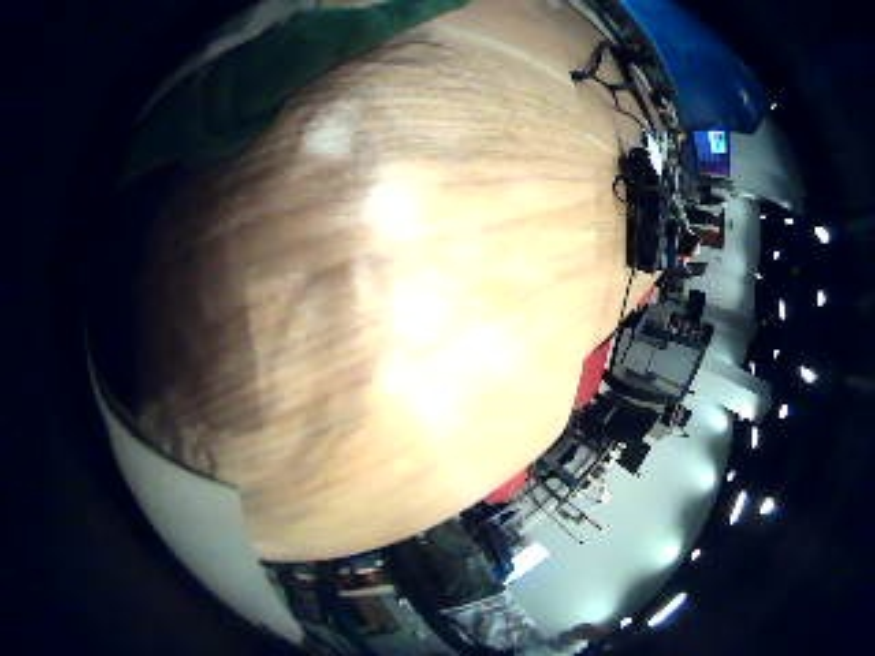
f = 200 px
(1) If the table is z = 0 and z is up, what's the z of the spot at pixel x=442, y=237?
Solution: 0.0 in
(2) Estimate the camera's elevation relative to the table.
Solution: 2.5 in
